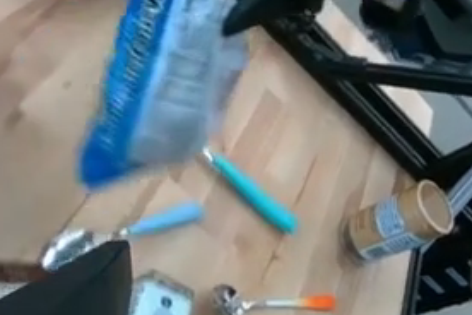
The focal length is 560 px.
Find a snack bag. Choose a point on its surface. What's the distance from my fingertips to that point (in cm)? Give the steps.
Where the fingertips would meet: pixel (305, 261), depth ≈ 11.0 cm
Snack bag: pixel (175, 62), depth ≈ 31.7 cm
Ahead = object depth − fingertip depth = 31.7 − 11.0 = 20.7 cm
Right of the fingertips ≈ -5.5 cm
Down from the fingertips ≈ -7.7 cm
Total distance = √(ahead² + right² + down²) = √(20.7² + (-5.5)² + (-7.7)²) = 22.8 cm
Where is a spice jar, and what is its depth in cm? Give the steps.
Pixel: (404, 221)
Edge pixels: (344, 249), (448, 200)
Size in pixels = √((448 − 344)² + (249 − 200)²) = 115 px
Real size ≈ 12.5 cm
Depth = focal length × real size ÷ size in pixels = 560 × 12.5 ÷ 115 = 60.9 cm
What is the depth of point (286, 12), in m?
0.365
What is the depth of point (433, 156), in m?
0.799
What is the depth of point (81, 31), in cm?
51.0
